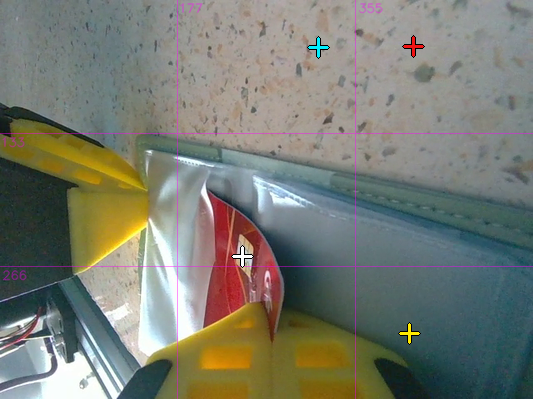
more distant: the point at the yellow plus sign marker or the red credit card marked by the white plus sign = The red credit card marked by the white plus sign
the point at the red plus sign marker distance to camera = 0.062m
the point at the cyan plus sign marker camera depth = 0.077m
